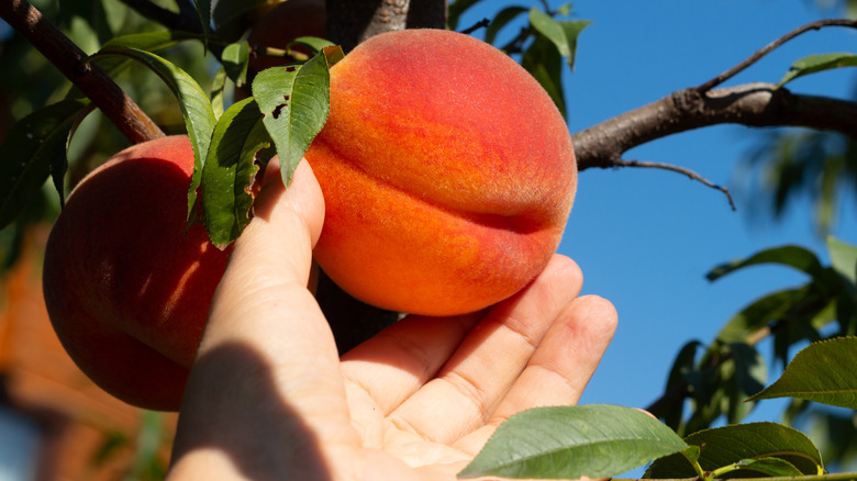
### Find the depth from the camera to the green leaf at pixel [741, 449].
270 millimeters

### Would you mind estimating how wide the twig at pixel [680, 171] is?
2 millimeters

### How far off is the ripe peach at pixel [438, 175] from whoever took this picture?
285 millimeters

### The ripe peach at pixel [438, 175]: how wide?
78 millimeters

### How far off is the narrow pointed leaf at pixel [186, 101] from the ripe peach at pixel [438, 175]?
70 millimeters

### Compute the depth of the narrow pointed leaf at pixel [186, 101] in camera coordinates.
279 millimeters

